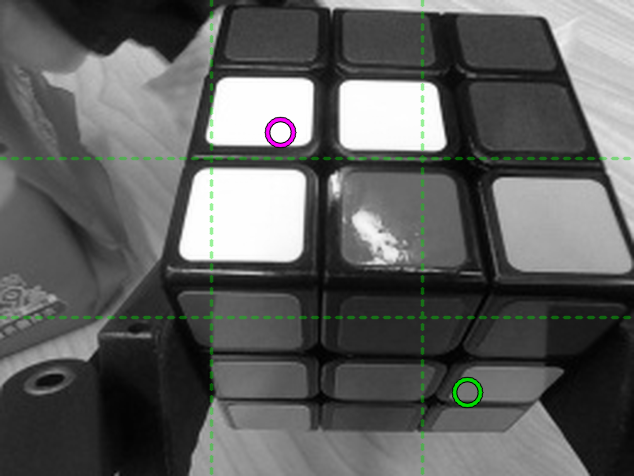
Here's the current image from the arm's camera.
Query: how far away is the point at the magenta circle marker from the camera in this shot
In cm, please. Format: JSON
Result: {"result_cm": 6.6}
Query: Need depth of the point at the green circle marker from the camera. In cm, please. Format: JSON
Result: {"result_cm": 7.6}
